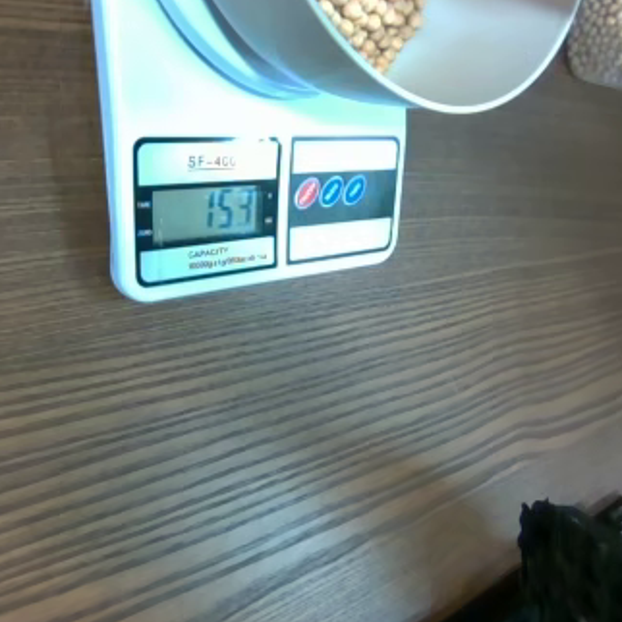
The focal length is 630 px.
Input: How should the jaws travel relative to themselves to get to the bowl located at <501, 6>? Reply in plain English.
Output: The move is 9.9cm to the right, 7.1cm up and 19.9cm forward.
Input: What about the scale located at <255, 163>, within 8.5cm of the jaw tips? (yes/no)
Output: No.
